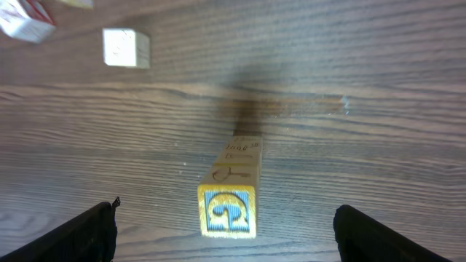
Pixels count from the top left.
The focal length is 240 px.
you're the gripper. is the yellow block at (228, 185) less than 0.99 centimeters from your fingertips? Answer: no
